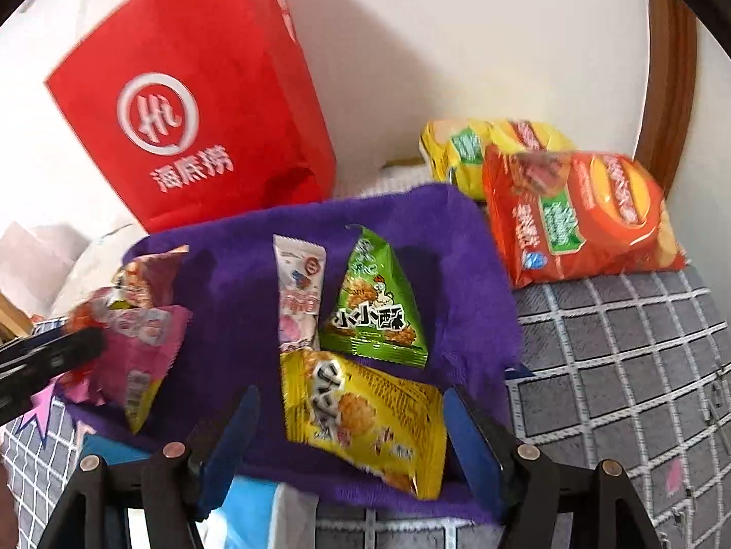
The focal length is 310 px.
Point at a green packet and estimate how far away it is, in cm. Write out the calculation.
Position in the image: (374, 319)
Opposite edges: (371, 357), (391, 247)
Apparent size = sqrt((391 - 371)**2 + (357 - 247)**2) = 112 px
Physical size ~ 6.8 cm
Depth = focal length * physical size / apparent size = 310 * 6.8 / 112 = 18.8 cm
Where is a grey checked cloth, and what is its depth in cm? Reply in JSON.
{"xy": [589, 354], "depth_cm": 16.0}
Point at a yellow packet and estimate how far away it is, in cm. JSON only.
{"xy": [383, 423], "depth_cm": 12.7}
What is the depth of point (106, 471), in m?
0.058
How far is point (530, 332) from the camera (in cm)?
18.0
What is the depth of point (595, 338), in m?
0.165
